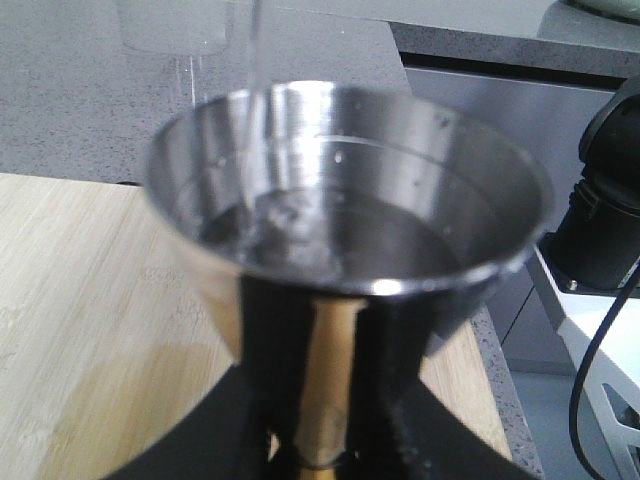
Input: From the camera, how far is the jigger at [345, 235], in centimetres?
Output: 11.8 cm
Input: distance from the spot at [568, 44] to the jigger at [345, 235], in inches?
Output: 27.9 in
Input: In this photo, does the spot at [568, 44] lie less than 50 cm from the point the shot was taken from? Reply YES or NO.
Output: NO
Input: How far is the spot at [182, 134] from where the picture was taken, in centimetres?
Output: 9.5 cm
